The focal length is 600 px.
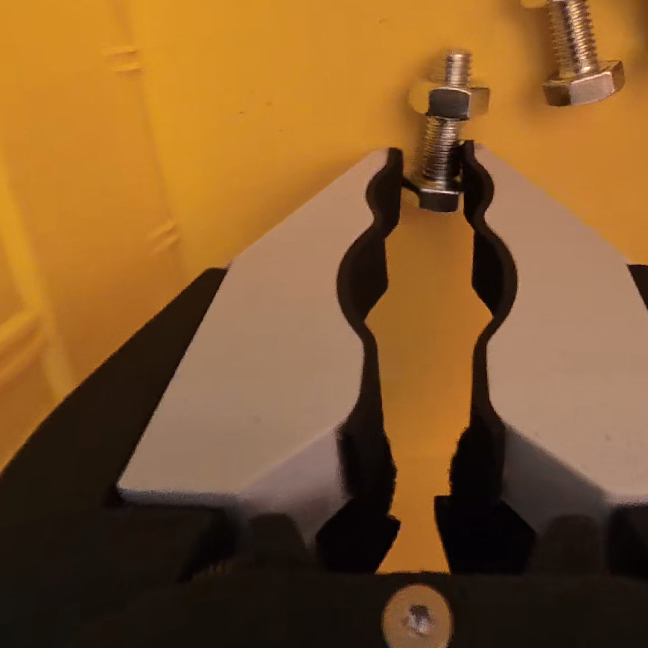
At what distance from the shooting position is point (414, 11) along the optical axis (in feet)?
0.423

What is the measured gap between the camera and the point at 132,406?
0.083 m

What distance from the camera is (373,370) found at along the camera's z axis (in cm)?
8.1

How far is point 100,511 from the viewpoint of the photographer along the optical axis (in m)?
0.073

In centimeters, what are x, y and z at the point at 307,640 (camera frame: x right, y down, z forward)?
(0.0, 2.5, 5.6)

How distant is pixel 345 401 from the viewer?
0.078 metres

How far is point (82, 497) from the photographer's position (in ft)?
0.245

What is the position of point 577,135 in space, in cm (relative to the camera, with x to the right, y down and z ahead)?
(6.4, -4.7, 13.6)

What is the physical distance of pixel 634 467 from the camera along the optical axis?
0.065m

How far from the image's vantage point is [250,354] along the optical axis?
0.281ft

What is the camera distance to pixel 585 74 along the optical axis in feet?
0.382
